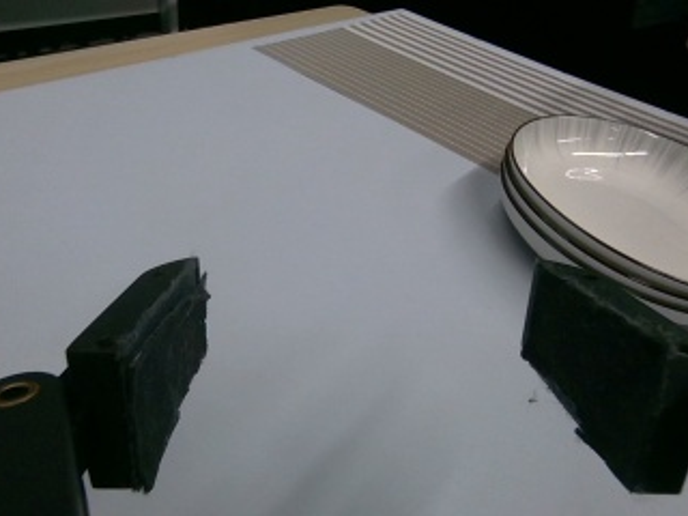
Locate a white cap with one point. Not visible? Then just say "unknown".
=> unknown
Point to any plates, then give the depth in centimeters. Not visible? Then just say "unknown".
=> (643, 211), 34 cm
